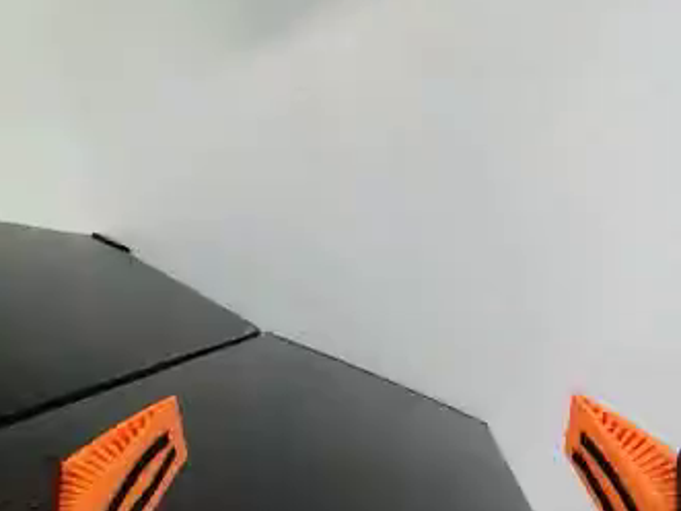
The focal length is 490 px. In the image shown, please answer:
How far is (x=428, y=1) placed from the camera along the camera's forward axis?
0.98 meters

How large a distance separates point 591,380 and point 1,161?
127.2 centimetres

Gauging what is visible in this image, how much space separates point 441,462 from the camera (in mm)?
583

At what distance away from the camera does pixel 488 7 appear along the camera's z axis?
963 mm

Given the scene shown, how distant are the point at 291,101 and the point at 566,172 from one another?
550 millimetres

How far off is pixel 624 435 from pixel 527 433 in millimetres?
853

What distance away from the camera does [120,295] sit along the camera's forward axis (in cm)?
73.9

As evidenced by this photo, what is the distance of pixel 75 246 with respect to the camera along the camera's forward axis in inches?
34.66

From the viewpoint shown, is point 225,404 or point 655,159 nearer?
point 225,404

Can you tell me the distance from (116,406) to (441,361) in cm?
63.8

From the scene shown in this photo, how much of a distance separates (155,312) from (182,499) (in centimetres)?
46.7

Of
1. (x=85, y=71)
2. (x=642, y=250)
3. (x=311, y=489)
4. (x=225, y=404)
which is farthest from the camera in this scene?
(x=85, y=71)

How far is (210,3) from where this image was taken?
3.431 ft

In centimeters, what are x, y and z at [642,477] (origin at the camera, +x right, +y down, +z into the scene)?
(8.2, 6.0, 12.2)

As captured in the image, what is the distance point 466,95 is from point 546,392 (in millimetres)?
589

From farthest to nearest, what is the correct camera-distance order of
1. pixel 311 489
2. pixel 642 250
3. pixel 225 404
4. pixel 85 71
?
pixel 85 71
pixel 642 250
pixel 225 404
pixel 311 489

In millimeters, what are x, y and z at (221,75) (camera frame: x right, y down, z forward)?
(-233, -353, 1033)

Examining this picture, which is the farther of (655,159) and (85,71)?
(85,71)

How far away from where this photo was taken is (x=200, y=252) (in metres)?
1.01

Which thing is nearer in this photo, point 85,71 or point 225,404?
point 225,404

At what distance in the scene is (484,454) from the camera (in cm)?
69.6

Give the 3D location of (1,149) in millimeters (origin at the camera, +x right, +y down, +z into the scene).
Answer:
(-702, -215, 1093)

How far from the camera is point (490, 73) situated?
95.4 centimetres
